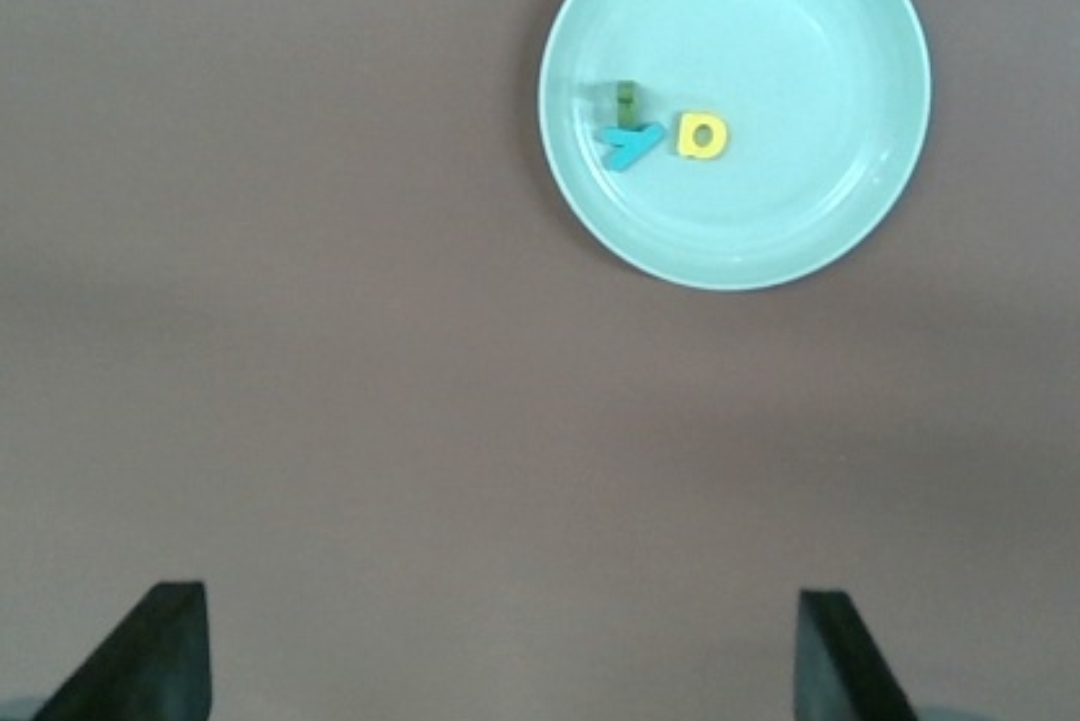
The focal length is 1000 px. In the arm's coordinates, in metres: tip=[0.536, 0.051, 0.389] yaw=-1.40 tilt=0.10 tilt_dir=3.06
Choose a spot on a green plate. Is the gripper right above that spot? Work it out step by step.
Green plate: at (778, 9)
Spot straight below the gripper: (568, 202)
Gap right in the image ≈ 0.111 m
Gap up in the image ≈ 0.102 m
Image right, in the arm's axes = (cos(yaw), sin(yaw)) = (cos(-1.40), sin(-1.40)) = (0.170, -0.985)
Image up, in the arm's axes = (-sin(yaw), cos(yaw)) = (0.985, 0.170)
Move = gap right × image right + gap up × image up = 0.111 × (0.170, -0.985) + 0.102 × (0.985, 0.170) = (0.119, -0.092) m
New position = tip + move = (0.536, 0.051) + (0.119, -0.092) = (0.655, -0.041) m
Length of the move = √(0.119² + (-0.092)²) = 0.150 m
Lined up (within 0.02 m)? 0.150 ≥ 0.02, so no
